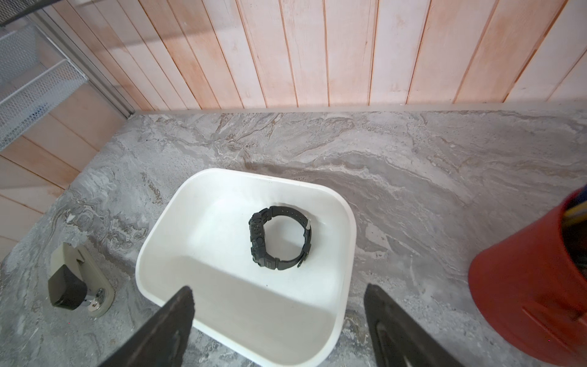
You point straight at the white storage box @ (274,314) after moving 1.0cm left and 14.4cm down.
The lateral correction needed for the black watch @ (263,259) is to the left.
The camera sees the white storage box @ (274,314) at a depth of 23.5cm.
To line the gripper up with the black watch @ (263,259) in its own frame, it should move 2.2cm left and 9.6cm down.
